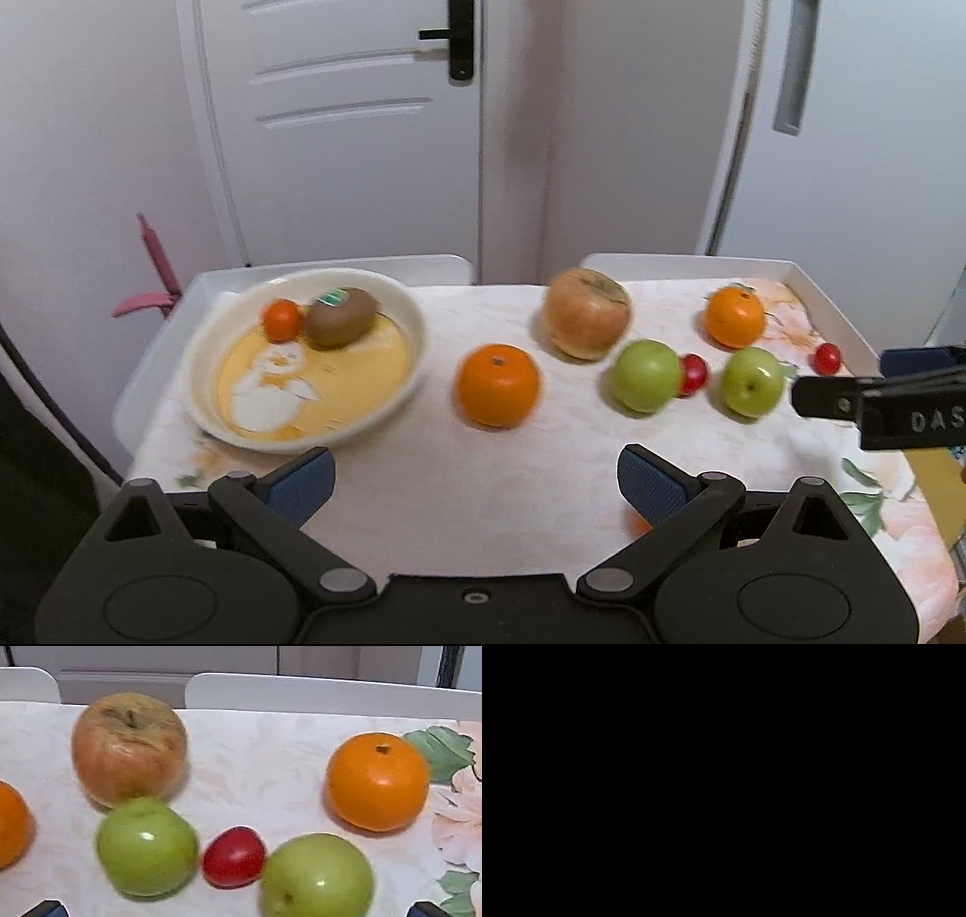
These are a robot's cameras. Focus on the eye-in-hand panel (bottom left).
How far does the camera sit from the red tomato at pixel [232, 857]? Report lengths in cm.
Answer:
around 29.1 cm
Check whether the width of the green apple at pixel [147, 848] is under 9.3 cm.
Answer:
yes
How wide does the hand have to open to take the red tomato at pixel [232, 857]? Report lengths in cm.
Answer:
around 3.6 cm
